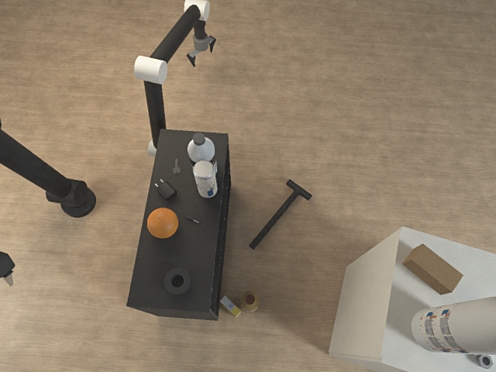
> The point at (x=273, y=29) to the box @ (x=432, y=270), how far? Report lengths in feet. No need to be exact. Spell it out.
five feet
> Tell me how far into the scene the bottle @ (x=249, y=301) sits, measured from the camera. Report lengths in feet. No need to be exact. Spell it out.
four feet
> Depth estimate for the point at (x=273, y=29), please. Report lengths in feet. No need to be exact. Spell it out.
six feet
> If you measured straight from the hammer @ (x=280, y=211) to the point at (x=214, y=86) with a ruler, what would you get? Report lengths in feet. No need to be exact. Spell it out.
two feet
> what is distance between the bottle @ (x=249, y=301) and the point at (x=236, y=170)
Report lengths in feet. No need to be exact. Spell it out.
two feet
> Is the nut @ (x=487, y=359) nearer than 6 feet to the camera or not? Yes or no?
yes
